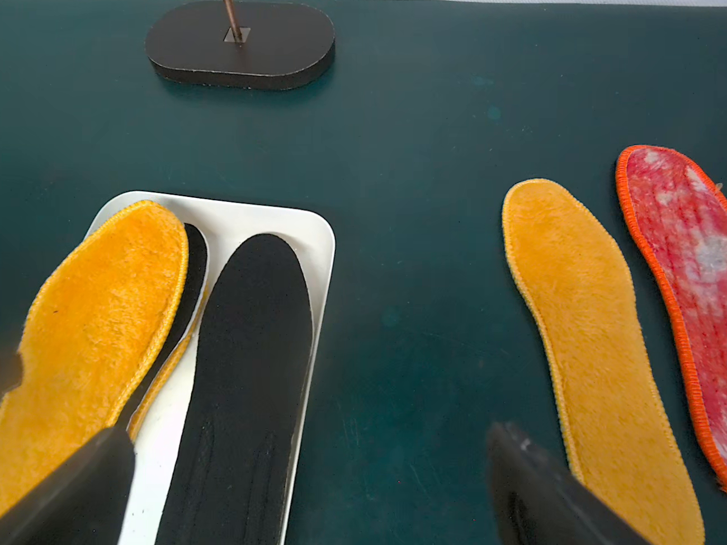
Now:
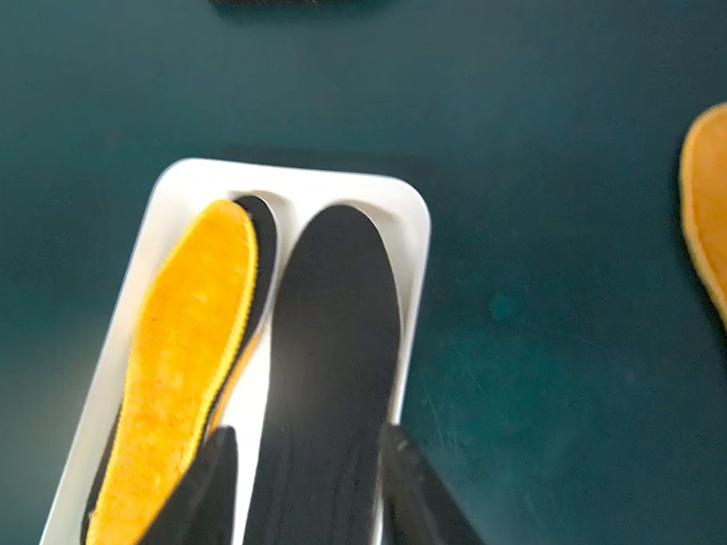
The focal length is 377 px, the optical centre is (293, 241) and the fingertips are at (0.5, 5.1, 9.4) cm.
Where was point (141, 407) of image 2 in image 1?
[33, 408]
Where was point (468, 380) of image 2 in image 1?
[366, 376]
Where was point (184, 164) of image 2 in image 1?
[125, 194]
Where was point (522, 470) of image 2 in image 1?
[407, 447]
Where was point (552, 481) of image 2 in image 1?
[431, 453]
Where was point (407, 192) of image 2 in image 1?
[321, 226]
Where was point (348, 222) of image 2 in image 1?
[272, 248]
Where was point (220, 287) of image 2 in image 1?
[145, 287]
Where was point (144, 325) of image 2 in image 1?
[41, 317]
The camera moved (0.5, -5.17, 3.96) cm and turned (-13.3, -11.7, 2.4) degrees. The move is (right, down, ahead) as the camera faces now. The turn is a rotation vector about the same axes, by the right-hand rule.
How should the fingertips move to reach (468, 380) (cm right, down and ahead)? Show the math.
Same point in image 1: (366, 376)
Lens distortion: small
Without the rotation = (366, 376) rotated by (13.3, 11.7, -2.4) degrees = (448, 284)
Disparity in y = 284 - 380 = -96 px
Pixels from centre = 284 - 241 = 43 px
Depth = (focal length * move down - pixels from centre * move ahead) / disparity = (377 * (-5.17) - 43 * 3.96) / (-96) = (-1949.09 - 170.28) / (-96) = -2119.37 / (-96) = 22.1 cm
Right of the camera ~ 10.3 cm
Down from the camera ~ 7.6 cm
Offset = (right, down, depth) - fingertips = (10.3, 7.6, 22.1) - (0.5, 5.1, 9.4) = (9.8, 2.5, 12.7) cm
Is that point where the fingertips would close? no
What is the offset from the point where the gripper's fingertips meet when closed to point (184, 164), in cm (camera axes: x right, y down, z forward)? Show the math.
Same point in image 1: (125, 194)
Lens distortion: small
Without the rotation = (125, 194) rotated by (13.3, 11.7, -2.4) degrees = (201, 113)
Disparity in y = 113 - 164 = -51 px
Pixels from centre = 113 - 241 = -128 px
Depth = (focal length * move down - pixels from centre * move ahead) / disparity = (377 * (-5.17) - (-128) * 3.96) / (-51) = (-1949.09 - (-506.88)) / (-51) = -1442.21 / (-51) = 28.3 cm
Right of the camera ~ -8.2 cm
Down from the camera ~ -5.3 cm
Offset = (right, down, depth) - fingertips = (-8.2, -5.3, 28.3) - (0.5, 5.1, 9.4) = (-8.7, -10.4, 18.9) cm
Is that point where the fingertips would close? no
